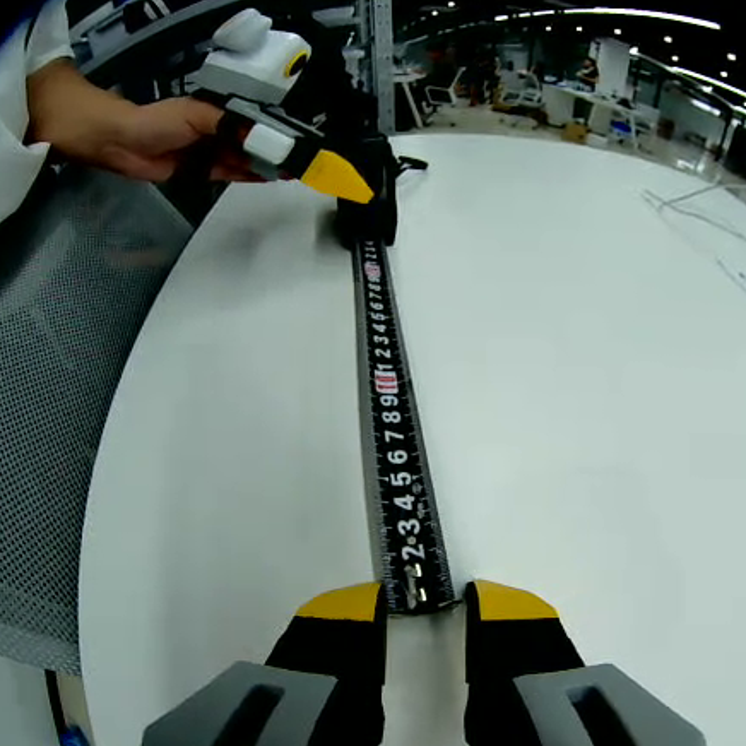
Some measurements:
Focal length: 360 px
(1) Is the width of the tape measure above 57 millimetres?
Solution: no
